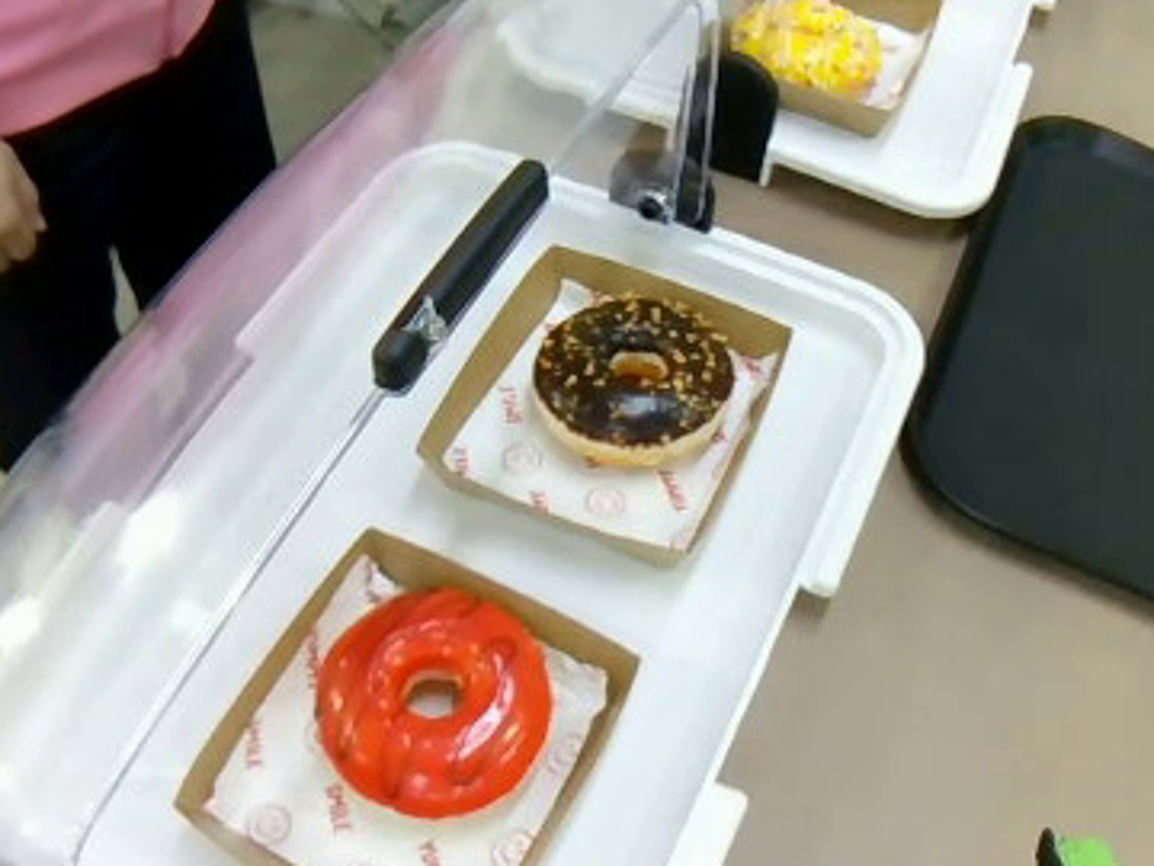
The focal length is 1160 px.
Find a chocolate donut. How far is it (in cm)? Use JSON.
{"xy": [636, 370], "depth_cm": 53.4}
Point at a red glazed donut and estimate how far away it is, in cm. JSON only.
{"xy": [421, 764], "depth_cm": 41.9}
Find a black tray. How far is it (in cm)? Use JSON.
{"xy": [1149, 389], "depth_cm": 59.3}
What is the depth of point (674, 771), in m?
0.460
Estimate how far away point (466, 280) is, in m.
0.326
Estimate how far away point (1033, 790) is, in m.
0.470
